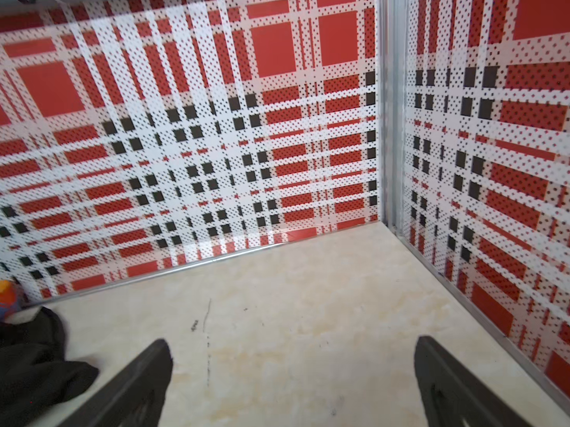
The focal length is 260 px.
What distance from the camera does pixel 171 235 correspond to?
57.6 cm

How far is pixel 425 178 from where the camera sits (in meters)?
0.454

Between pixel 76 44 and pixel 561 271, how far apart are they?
26.98 inches

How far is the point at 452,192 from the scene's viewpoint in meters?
0.393

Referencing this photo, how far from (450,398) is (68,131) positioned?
0.594 m

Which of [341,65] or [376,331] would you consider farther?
[341,65]

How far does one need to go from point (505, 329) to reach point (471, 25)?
368 mm

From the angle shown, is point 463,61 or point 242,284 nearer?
point 463,61

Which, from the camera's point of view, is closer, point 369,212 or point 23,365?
point 23,365

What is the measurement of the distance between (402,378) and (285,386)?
130 mm

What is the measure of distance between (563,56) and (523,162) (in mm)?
97

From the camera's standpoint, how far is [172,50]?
425 mm

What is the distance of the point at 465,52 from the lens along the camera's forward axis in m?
0.314

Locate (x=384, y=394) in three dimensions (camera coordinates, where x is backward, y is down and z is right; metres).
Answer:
(-0.275, 0.177, 0.105)

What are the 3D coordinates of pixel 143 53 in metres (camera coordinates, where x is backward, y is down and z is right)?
(-0.421, -0.241, -0.226)

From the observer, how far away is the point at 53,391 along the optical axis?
33.9cm

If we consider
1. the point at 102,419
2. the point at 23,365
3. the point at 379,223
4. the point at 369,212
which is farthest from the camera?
the point at 369,212

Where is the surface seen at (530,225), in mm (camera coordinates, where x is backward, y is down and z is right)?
(-280, 13, 273)

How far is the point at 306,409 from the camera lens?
0.279 meters

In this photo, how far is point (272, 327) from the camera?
1.231ft

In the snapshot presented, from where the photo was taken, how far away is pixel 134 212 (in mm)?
541

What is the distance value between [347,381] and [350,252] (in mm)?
227

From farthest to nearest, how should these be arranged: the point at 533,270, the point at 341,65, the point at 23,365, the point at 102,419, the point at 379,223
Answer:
the point at 379,223 → the point at 341,65 → the point at 23,365 → the point at 533,270 → the point at 102,419
